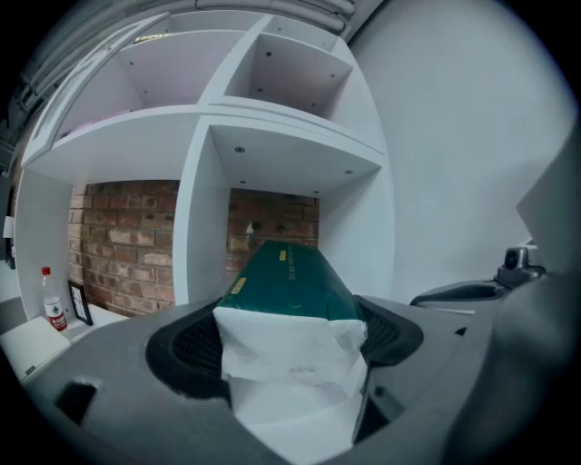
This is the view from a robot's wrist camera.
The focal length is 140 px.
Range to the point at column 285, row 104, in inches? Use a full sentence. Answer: Along the camera's viewing axis, the point at column 285, row 104 is 14.7 inches out.
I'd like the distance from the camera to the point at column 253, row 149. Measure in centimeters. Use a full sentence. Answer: The z-distance from the camera to the point at column 253, row 149 is 17.3 centimeters.
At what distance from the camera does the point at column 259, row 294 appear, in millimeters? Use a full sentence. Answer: Relative to the camera, the point at column 259, row 294 sits at a depth of 68 millimeters.
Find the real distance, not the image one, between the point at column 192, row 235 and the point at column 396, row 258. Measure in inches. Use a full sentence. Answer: The point at column 192, row 235 and the point at column 396, row 258 are 11.3 inches apart.
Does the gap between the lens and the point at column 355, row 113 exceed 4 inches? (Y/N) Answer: Y
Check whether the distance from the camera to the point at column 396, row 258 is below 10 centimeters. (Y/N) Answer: N
